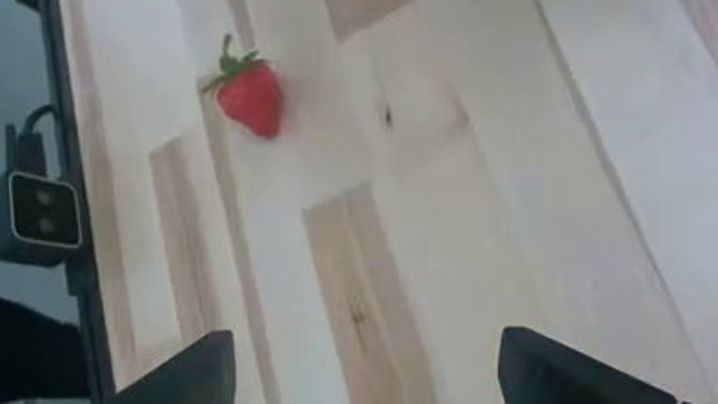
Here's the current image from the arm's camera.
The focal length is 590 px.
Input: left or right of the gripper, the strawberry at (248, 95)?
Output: Left
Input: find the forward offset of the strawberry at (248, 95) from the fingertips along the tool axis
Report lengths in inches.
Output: 7.8 in
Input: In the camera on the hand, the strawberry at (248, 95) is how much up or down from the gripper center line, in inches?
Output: Up by 1.0 in
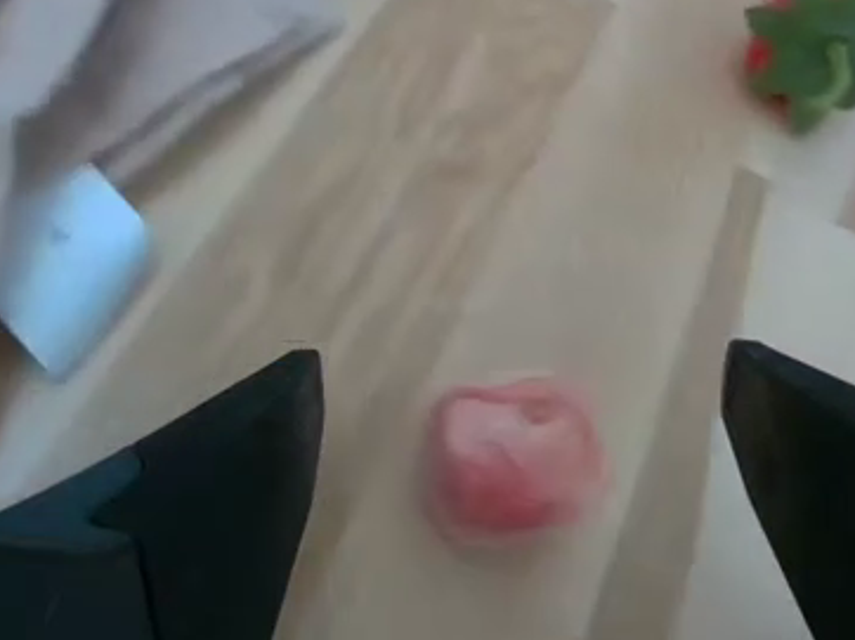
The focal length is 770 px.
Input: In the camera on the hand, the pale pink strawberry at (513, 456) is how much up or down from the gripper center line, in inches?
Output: Down by 0.5 in
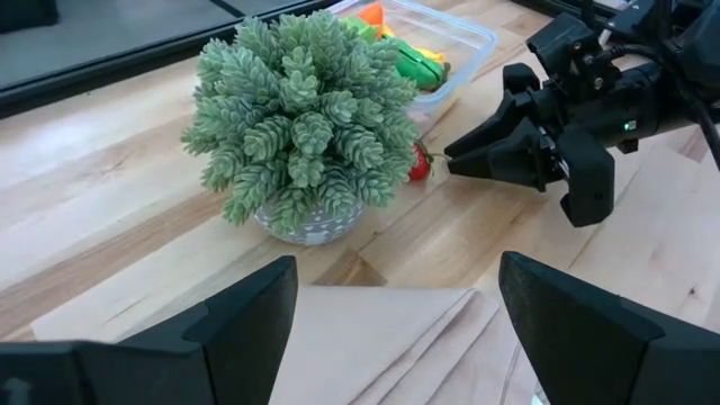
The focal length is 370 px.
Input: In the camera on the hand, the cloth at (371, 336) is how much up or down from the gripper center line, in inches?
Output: Down by 3.4 in
